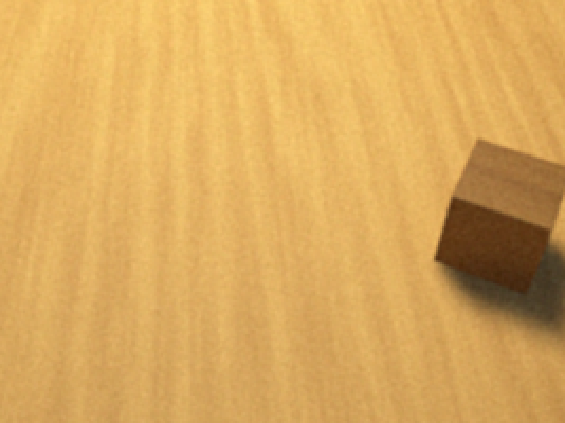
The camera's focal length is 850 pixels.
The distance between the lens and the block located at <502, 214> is 28.0 cm.
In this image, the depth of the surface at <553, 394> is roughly 27.3 cm.
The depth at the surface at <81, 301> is 28.5 cm.
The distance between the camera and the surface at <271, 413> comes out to 26.1 cm.
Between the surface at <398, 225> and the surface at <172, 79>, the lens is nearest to the surface at <398, 225>.
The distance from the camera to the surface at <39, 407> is 25.7 cm.
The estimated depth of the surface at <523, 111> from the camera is 37.1 cm.
